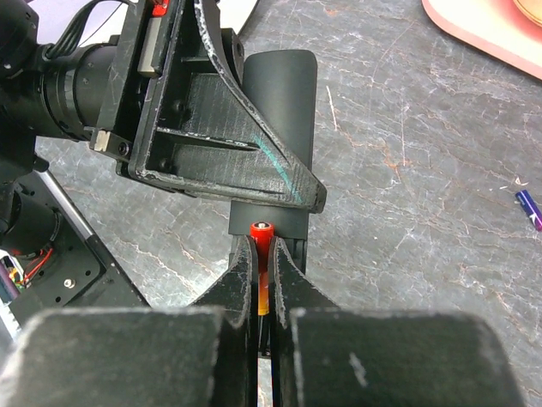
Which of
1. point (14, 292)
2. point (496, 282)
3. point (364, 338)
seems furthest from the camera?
point (14, 292)

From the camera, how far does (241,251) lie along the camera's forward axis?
0.13 m

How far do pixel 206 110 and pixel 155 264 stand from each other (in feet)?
0.82

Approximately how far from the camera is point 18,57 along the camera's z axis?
0.17m

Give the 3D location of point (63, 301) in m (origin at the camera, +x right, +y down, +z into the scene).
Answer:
(-0.222, 0.105, 0.352)

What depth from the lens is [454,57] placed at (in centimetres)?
42.5

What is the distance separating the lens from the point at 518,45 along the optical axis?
39.3 cm

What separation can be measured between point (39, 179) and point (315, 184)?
1.377 feet

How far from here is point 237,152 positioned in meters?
0.16

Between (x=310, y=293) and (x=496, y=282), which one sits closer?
(x=310, y=293)

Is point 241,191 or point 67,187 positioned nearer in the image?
point 241,191

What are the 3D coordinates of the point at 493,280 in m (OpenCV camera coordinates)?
(0.215, 0.074, 0.321)

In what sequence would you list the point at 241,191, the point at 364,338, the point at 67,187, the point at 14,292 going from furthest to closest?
the point at 67,187
the point at 14,292
the point at 241,191
the point at 364,338

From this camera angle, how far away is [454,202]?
0.35 m

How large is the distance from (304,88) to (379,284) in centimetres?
23.6

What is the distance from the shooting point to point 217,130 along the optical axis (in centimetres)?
16.2

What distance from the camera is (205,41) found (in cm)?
15.7

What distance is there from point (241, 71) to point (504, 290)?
12.28 inches

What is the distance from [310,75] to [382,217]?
230 millimetres

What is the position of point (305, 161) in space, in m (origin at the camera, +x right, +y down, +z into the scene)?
(0.016, -0.020, 0.159)

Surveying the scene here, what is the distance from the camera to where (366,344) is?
0.106 ft

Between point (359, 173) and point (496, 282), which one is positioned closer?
point (496, 282)

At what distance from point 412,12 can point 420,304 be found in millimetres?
391
